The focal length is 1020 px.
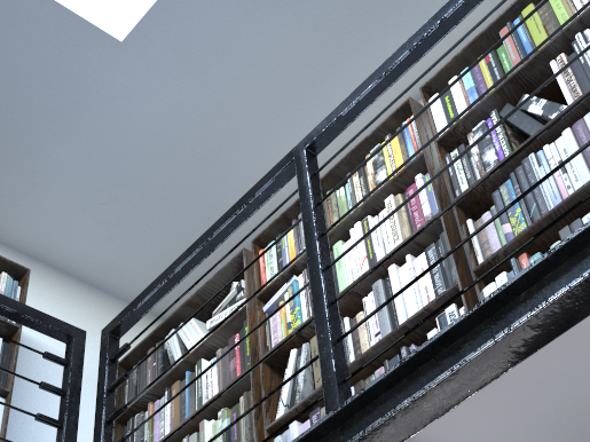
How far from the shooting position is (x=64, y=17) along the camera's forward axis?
11.7 ft

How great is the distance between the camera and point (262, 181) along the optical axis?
2579mm

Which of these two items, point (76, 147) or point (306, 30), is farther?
point (76, 147)

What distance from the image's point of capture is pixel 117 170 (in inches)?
160

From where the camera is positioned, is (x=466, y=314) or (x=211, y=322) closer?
(x=466, y=314)

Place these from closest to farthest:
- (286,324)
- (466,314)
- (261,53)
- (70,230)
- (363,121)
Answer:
(466,314)
(286,324)
(261,53)
(363,121)
(70,230)

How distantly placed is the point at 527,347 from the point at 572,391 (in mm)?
287

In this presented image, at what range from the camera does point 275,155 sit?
4073 mm

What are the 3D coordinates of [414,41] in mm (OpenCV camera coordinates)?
(271, -408, 2310)

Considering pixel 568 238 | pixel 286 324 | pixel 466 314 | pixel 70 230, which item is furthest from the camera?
pixel 70 230

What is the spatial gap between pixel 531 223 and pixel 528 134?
0.32 m

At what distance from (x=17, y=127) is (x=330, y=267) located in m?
2.07

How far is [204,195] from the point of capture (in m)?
4.19

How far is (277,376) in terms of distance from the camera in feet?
11.3

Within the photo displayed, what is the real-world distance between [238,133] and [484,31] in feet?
3.68

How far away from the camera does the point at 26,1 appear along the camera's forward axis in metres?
3.52

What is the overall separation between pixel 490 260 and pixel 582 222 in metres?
0.29

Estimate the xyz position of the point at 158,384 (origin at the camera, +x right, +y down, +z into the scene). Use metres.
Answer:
(-0.53, 0.63, 3.94)

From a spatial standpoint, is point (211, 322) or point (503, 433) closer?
point (503, 433)

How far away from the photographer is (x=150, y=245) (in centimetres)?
437

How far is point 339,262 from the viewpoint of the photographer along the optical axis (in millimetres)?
3375

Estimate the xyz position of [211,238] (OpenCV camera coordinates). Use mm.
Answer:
(-219, 47, 2673)

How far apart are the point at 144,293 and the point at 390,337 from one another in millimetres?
721
